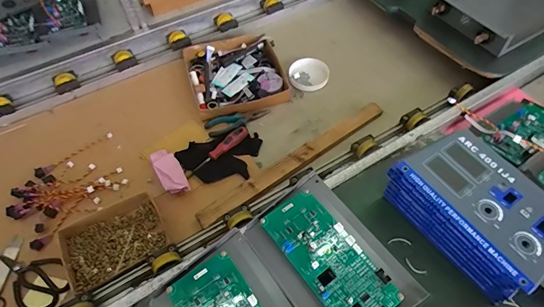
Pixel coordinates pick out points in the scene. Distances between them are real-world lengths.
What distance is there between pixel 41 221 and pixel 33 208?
0.030 meters

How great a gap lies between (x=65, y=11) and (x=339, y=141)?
2.430 ft

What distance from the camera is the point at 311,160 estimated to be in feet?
2.511

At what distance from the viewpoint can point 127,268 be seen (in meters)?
0.644

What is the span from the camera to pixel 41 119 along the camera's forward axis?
84.7cm

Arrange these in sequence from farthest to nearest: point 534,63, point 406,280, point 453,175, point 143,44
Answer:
1. point 143,44
2. point 534,63
3. point 453,175
4. point 406,280

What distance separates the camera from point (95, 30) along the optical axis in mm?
896

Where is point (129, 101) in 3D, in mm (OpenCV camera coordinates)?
(-350, -129, 899)

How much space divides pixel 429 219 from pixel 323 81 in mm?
484

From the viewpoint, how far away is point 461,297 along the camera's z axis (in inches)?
21.29

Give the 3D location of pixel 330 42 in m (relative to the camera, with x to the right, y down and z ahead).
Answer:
(0.165, -0.311, 0.999)

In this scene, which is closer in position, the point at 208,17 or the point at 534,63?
the point at 534,63

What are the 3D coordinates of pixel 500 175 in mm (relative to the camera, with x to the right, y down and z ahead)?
(344, 33, 527)

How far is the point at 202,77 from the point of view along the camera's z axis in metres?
0.920

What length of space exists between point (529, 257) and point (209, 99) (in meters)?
0.685

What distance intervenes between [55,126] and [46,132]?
24 millimetres

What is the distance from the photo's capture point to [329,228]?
50.1cm

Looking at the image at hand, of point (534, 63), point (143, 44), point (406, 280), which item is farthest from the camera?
point (143, 44)

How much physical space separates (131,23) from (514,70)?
0.932 m

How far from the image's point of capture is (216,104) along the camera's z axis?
2.764ft

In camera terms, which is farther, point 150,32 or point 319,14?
point 319,14

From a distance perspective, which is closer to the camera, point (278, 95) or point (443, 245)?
point (443, 245)

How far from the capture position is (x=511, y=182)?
52.1cm
